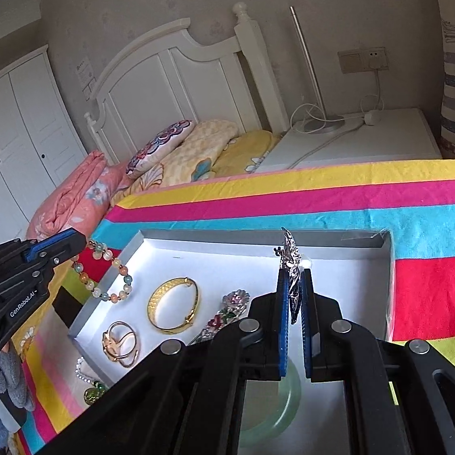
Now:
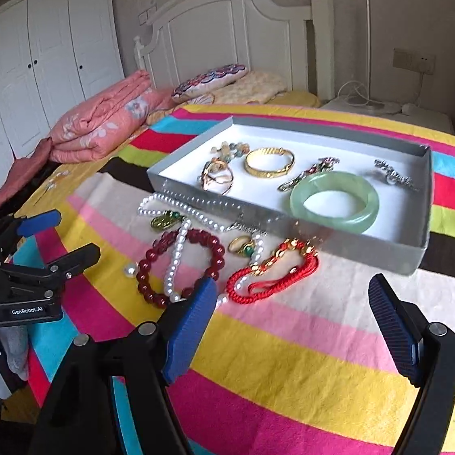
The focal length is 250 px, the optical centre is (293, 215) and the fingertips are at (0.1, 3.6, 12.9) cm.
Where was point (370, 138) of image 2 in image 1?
[299, 231]
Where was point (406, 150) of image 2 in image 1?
[353, 244]
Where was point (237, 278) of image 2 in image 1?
out of view
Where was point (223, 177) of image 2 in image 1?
[125, 344]
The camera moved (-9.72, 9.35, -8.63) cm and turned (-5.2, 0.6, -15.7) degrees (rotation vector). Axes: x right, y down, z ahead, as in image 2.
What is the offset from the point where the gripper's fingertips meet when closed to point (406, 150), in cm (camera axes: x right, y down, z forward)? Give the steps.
Same point in image 1: (353, 244)
Lens distortion: too large to triangulate
Estimated depth: about 27.1 cm
Right of the camera: about 13.6 cm
Down from the camera: about -7.8 cm
Offset = (right, down, depth) - fingertips = (13.6, -7.8, 27.1) - (0.1, 3.6, 12.9) = (13.5, -11.4, 14.2) cm
Would the fingertips close on that exact spot? no
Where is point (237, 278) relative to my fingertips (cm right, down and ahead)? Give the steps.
Same point in image 1: out of view, so can't triangulate
Estimated depth: about 16.3 cm
Right of the camera: about -3.8 cm
Down from the camera: about 4.3 cm
Offset = (right, down, depth) - fingertips = (-3.8, 4.3, 16.3) - (0.1, 3.6, 12.9) = (-3.9, 0.7, 3.4) cm
Would the fingertips close on that exact spot? no
